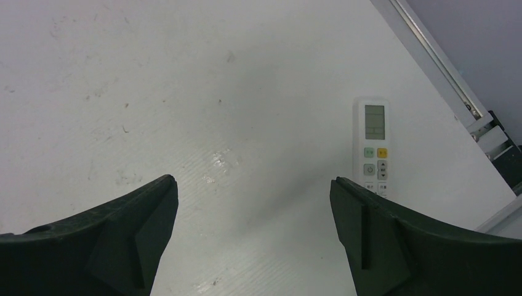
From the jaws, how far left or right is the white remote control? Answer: 127mm right
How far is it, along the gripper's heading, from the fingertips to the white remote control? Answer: 114mm
